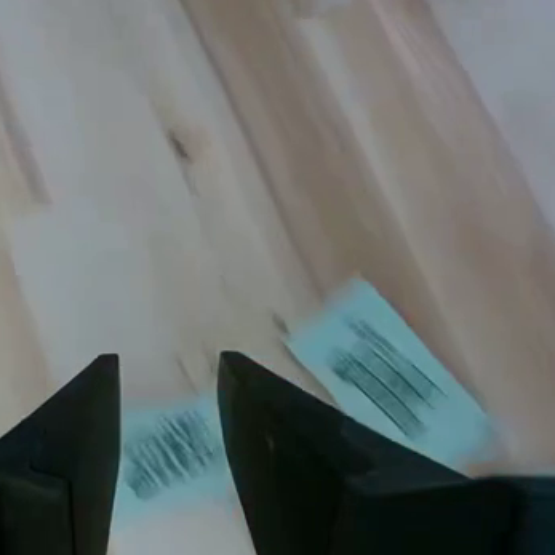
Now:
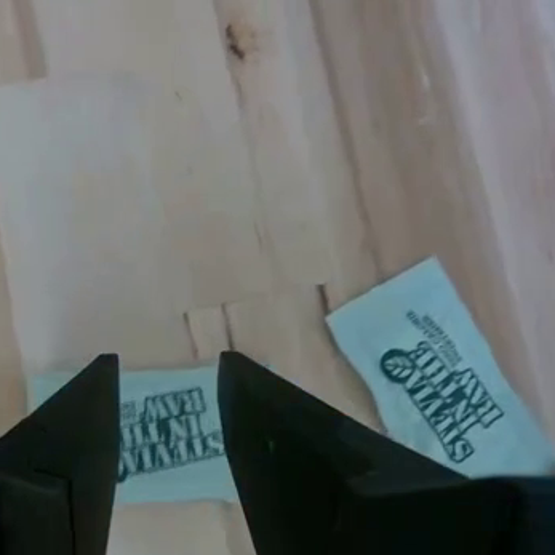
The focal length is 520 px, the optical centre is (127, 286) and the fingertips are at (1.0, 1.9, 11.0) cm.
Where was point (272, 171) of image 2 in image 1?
[225, 237]
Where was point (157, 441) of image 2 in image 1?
[168, 459]
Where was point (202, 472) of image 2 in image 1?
[206, 484]
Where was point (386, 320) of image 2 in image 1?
[335, 336]
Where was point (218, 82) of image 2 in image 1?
[172, 179]
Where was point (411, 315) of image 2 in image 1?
[354, 327]
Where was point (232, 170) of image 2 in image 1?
[194, 242]
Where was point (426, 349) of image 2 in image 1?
[373, 356]
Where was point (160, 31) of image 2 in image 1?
[124, 151]
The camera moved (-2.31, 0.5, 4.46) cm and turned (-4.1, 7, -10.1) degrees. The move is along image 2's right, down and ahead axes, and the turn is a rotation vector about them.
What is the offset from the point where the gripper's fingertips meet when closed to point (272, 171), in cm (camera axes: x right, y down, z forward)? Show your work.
Match in image 1: (225, 237)
Lens distortion: small
Corrected for the turn = (225, 237) rotated by (4.1, -7, 10.1) degrees = (171, 213)
Parallax in x = 171 − 272 = -101 px
Pixels from centre = 171 − 127 = 44 px
Depth = (focal length × move right − pixels from centre × move ahead) ÷ parallax = (520 × (-2.31) − 44 × 4.46) ÷ (-101) = (-1201.2 − 196.24) ÷ (-101) = -1397.44 ÷ (-101) = 13.8 cm
Right of the camera = (x − centre x) × depth ÷ focal length = (272 − 127) × 13.8 ÷ 520 = 3.8 cm
Down from the camera = (y − centre y) × depth ÷ focal length = (171 − 286) × 13.8 ÷ 520 = -3.1 cm
Offset = (right, down, depth) − fingertips = (3.8, -3.1, 13.8) − (1.0, 1.9, 11.0) = (2.8, -5.0, 2.8) cm
Between the fingers? no
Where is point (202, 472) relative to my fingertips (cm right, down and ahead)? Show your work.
Match in image 1: (206, 484)
Lens distortion: small
Corrected for the turn = (206, 484) rotated by (4.1, -7, 10.1) degrees = (110, 446)
Parallax in x = 110 − 202 = -92 px
Pixels from centre = 110 − 127 = -17 px
Depth = (focal length × move right − pixels from centre × move ahead) ÷ parallax = (520 × (-2.31) − (-17) × 4.46) ÷ (-92) = (-1201.2 − (-75.82)) ÷ (-92) = -1125.38 ÷ (-92) = 12.2 cm
Right of the camera = (x − centre x) × depth ÷ focal length = (202 − 127) × 12.2 ÷ 520 = 1.8 cm
Down from the camera = (y − centre y) × depth ÷ focal length = (472 − 286) × 12.2 ÷ 520 = 4.4 cm
Offset = (right, down, depth) − fingertips = (1.8, 4.4, 12.2) − (1.0, 1.9, 11.0) = (0.8, 2.5, 1.2) cm
Between the fingers? no
